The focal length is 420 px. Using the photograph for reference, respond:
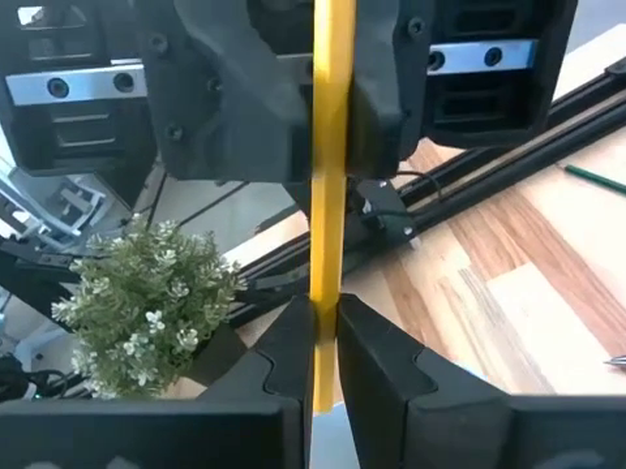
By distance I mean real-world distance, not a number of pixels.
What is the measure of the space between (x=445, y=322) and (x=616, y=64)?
0.348 metres

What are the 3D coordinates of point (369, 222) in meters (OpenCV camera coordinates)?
(0.064, -0.014, 0.493)

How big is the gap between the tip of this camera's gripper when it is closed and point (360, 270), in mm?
400

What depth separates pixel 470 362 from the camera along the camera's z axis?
0.361 metres

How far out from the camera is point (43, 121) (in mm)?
132

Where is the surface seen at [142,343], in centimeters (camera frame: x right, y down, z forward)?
(-14.8, 9.5, 35.5)

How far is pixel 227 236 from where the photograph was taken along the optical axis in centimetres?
254.2

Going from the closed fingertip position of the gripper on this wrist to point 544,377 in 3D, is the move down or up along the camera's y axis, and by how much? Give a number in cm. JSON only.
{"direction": "down", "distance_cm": 8.8}

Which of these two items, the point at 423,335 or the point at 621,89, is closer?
the point at 423,335

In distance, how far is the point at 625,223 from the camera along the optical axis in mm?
376

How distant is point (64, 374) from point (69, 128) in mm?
669

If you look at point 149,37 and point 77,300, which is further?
point 77,300

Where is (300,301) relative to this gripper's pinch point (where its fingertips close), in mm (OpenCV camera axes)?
(-6, -3, -10)

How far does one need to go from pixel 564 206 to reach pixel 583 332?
13.9 cm

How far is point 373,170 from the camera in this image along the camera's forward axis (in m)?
0.072

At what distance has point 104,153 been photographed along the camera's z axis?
0.455 feet

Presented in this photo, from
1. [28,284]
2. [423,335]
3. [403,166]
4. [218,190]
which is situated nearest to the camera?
[423,335]

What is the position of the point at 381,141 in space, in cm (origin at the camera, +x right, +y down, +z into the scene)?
(1.1, -1.5, 6.8)

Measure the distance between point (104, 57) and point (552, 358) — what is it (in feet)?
1.157

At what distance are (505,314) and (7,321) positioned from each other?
3.070 m

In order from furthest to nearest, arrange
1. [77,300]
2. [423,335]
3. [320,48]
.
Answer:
[423,335]
[77,300]
[320,48]

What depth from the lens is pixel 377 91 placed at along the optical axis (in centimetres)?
7.1

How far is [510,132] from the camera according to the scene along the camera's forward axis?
15.2cm

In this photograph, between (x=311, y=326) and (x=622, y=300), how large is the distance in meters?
0.343

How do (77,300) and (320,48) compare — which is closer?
(320,48)

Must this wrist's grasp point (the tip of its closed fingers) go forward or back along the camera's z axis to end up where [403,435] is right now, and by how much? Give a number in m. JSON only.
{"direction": "back", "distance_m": 0.045}

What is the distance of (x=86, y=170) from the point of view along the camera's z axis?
13.4 centimetres
